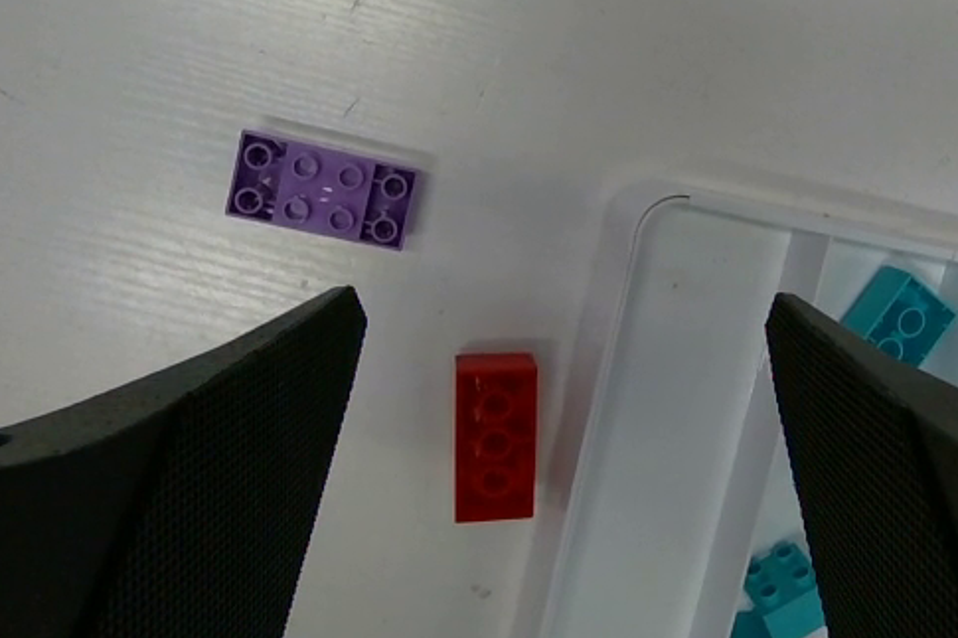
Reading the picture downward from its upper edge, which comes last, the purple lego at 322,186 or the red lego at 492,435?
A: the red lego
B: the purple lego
A
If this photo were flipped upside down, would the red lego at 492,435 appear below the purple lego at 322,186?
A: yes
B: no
B
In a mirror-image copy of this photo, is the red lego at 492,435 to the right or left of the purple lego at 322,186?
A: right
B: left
B
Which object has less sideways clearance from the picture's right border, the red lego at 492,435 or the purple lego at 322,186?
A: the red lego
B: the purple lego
A
